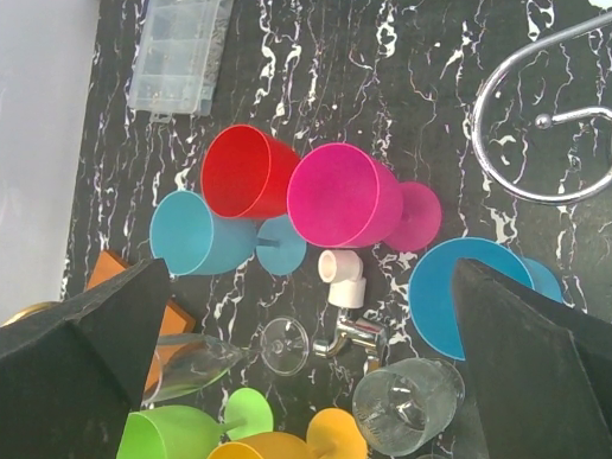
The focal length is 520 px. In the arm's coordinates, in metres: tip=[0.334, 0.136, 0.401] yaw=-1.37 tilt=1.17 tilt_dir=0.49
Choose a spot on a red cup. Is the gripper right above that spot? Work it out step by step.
Red cup: at (249, 161)
Going straight down, the gripper lands at: (540, 296)
Offset right in the picture ≈ -0.235 m
Offset up in the picture ≈ 0.133 m
Picture right, in the arm's axes = (cos(yaw), sin(yaw)) = (cos(-1.37), sin(-1.37)) = (0.199, -0.980)
Picture up, in the arm's axes = (-sin(yaw), cos(yaw)) = (0.980, 0.199)
Move = offset right × picture right + offset up × picture up = -0.235 × (0.199, -0.980) + 0.133 × (0.980, 0.199) = (0.084, 0.257) m
Goal = tip + move = (0.334, 0.136) + (0.084, 0.257) = (0.418, 0.393) m
Distance to move = √(0.084² + 0.257²) = 0.270 m
Lined up (within 0.02 m)? 0.270 ≥ 0.02, so no
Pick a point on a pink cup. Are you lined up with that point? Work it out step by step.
Pink cup: at (344, 195)
Going straight down, the gripper lands at: (540, 296)
Offset right in the picture ≈ -0.134 m
Offset up in the picture ≈ 0.089 m
Picture right, in the arm's axes = (cos(yaw), sin(yaw)) = (cos(-1.37), sin(-1.37)) = (0.199, -0.980)
Picture up, in the arm's axes = (-sin(yaw), cos(yaw)) = (0.980, 0.199)
Move = offset right × picture right + offset up × picture up = -0.134 × (0.199, -0.980) + 0.089 × (0.980, 0.199) = (0.061, 0.149) m
Goal = tip + move = (0.334, 0.136) + (0.061, 0.149) = (0.395, 0.285) m
Distance to move = √(0.061² + 0.149²) = 0.161 m
Lined up (within 0.02 m)? 0.161 ≥ 0.02, so no
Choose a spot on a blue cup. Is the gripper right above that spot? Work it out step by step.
Blue cup: at (215, 242)
Going straight down, the gripper lands at: (540, 296)
Offset right in the picture ≈ -0.248 m
Offset up in the picture ≈ 0.050 m
Picture right, in the arm's axes = (cos(yaw), sin(yaw)) = (cos(-1.37), sin(-1.37)) = (0.199, -0.980)
Picture up, in the arm's axes = (-sin(yaw), cos(yaw)) = (0.980, 0.199)
Move = offset right × picture right + offset up × picture up = -0.248 × (0.199, -0.980) + 0.050 × (0.980, 0.199) = (0.000, 0.253) m
Goal = tip + move = (0.334, 0.136) + (0.000, 0.253) = (0.334, 0.389) m
Distance to move = √(0.000² + 0.253²) = 0.253 m
Lined up (within 0.02 m)? 0.253 ≥ 0.02, so no
